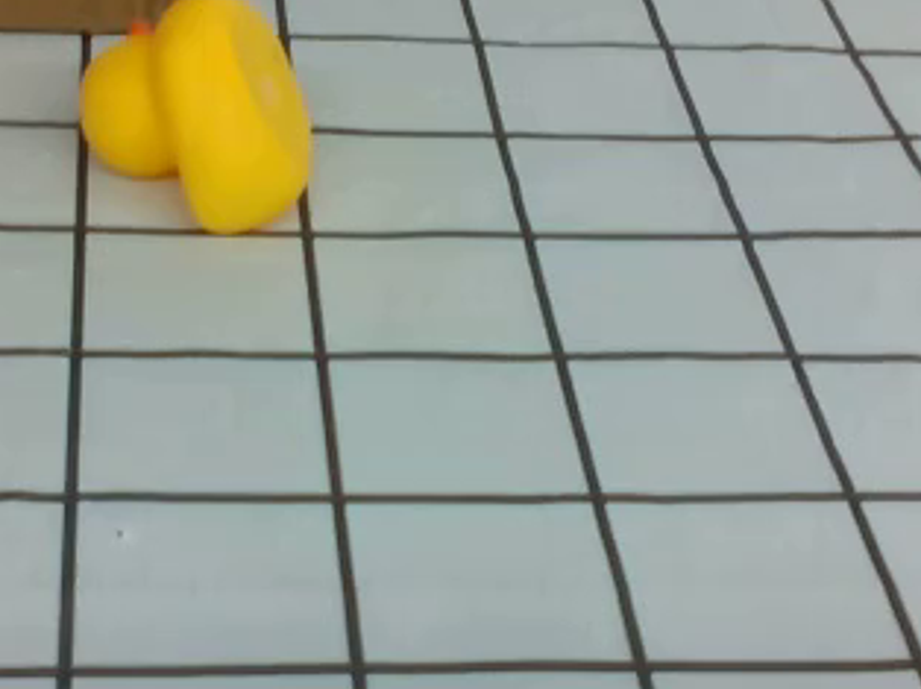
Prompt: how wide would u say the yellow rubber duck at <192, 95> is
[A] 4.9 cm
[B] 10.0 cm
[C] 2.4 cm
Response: A

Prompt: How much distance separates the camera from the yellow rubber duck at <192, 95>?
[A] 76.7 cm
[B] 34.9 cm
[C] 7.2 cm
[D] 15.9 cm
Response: B

